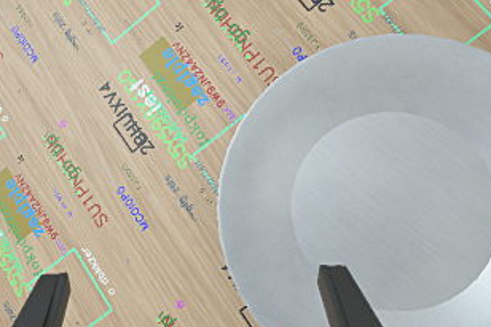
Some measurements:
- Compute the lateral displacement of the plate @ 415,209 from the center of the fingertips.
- Right by 145 millimeters.
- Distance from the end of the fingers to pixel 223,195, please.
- About 195 millimeters.
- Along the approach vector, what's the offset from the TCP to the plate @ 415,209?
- About 145 millimeters.
